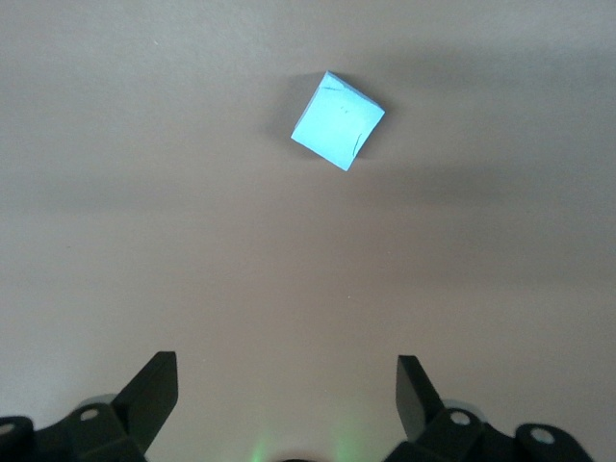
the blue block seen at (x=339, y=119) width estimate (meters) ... 0.060
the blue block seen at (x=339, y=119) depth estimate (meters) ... 0.331
